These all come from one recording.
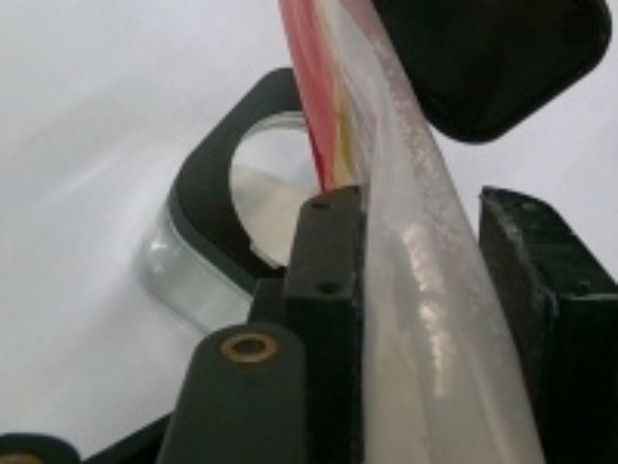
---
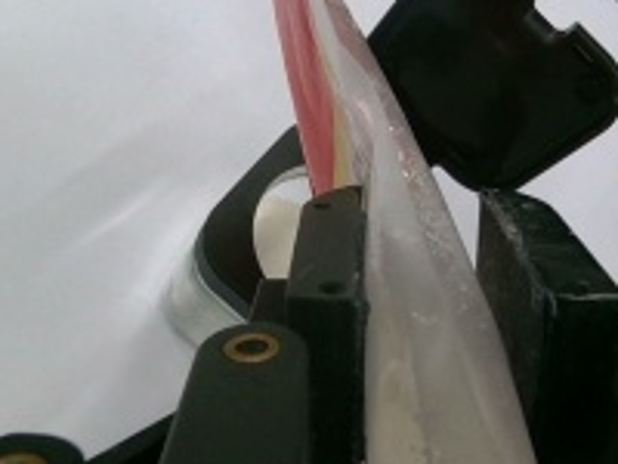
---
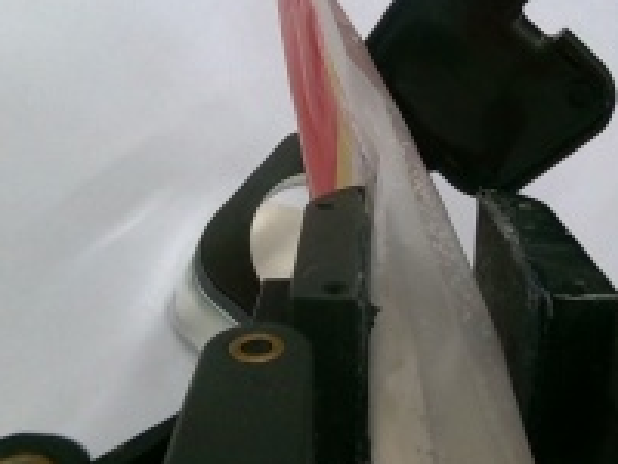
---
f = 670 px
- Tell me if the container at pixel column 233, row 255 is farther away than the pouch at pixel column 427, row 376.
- Yes
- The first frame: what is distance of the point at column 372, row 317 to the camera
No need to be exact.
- Roughly 0.08 meters from the viewpoint.
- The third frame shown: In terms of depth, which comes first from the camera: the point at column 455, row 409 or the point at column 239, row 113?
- Looks like the point at column 455, row 409.
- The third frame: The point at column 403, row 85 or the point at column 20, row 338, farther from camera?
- That would be the point at column 20, row 338.
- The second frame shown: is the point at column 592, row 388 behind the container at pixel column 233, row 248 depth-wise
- No
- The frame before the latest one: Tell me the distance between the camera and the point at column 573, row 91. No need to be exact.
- 0.19 meters or so.
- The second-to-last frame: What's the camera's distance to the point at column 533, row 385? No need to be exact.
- It's 0.08 meters away.
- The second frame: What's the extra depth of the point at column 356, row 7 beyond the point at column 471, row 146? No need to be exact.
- The point at column 356, row 7 sits 0.14 meters further back.
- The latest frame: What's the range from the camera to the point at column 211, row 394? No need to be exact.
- The camera is 0.07 meters from the point at column 211, row 394.
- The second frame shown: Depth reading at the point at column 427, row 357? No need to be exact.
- Depth: 0.08 meters.
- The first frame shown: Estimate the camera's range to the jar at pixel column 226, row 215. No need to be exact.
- Depth: 0.20 meters.
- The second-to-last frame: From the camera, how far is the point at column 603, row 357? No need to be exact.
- Estimated at 0.08 meters.
